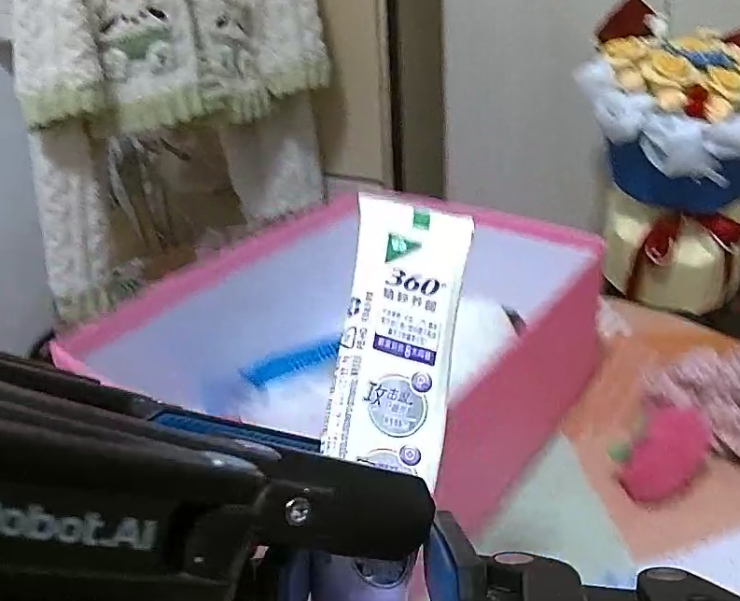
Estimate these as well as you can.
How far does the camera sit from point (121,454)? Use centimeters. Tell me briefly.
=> Looks like 6.6 centimetres.
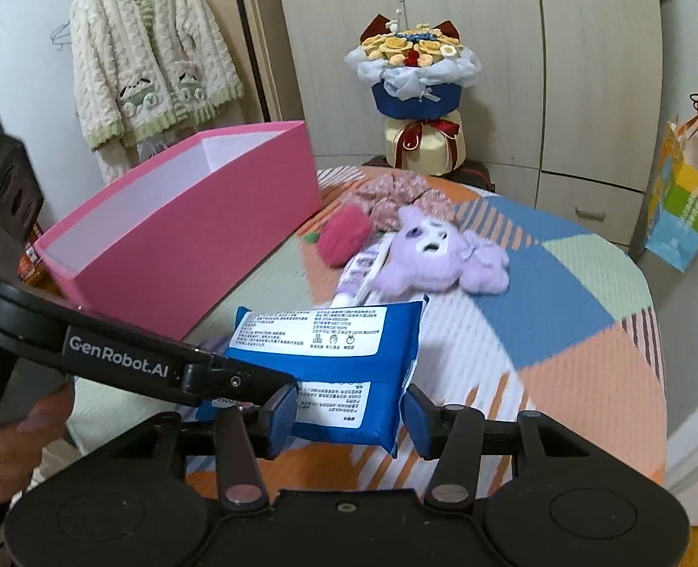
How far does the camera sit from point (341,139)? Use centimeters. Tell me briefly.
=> Looks like 102.5 centimetres.
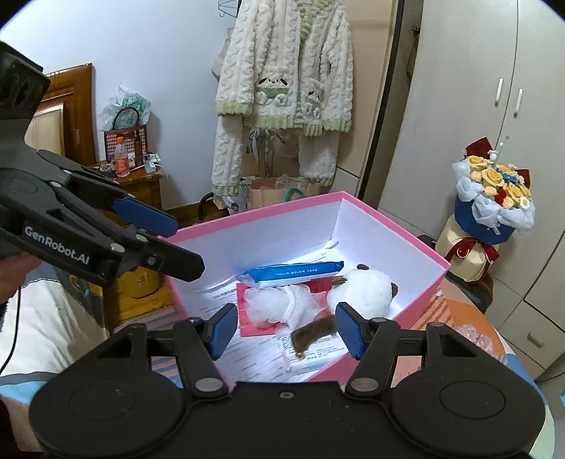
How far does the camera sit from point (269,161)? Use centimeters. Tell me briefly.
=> Looks like 150.2 centimetres.
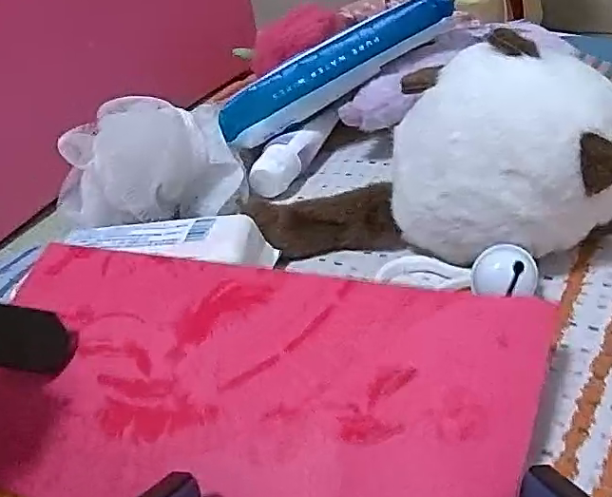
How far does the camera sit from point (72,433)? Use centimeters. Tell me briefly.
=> Looks like 17.4 centimetres.
